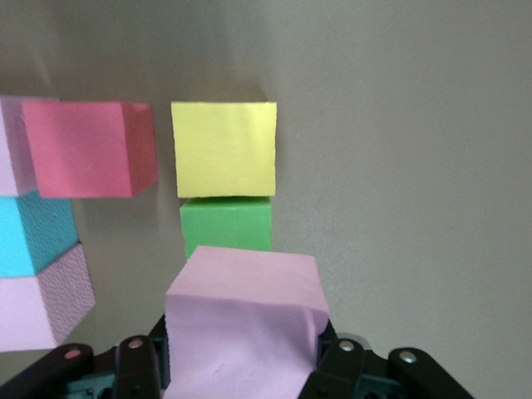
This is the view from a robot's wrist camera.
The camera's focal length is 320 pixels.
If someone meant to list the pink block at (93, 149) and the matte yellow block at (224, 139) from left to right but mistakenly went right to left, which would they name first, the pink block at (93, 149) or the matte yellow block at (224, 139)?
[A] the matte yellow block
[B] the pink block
A
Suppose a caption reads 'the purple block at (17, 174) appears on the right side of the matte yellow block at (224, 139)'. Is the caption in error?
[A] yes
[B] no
A
